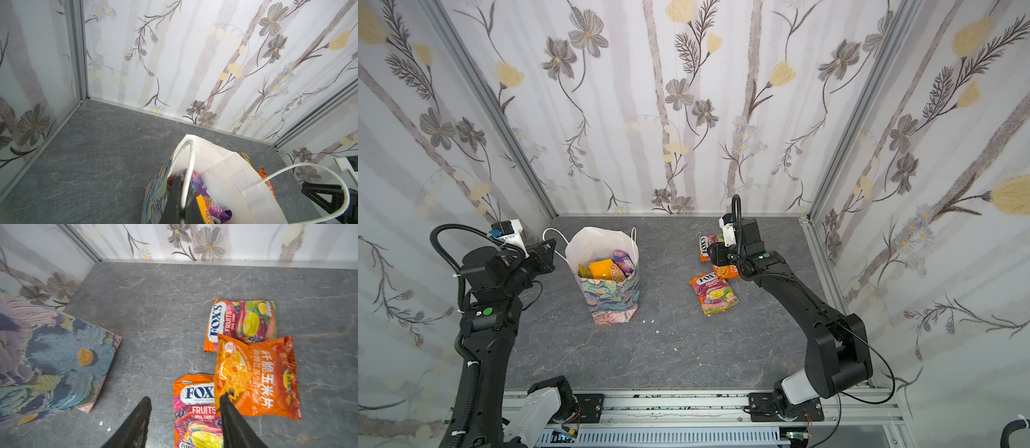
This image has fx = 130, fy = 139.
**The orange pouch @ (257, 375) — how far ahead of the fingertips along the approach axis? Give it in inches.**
3.8

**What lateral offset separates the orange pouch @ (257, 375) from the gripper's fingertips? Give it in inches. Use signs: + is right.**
4.9

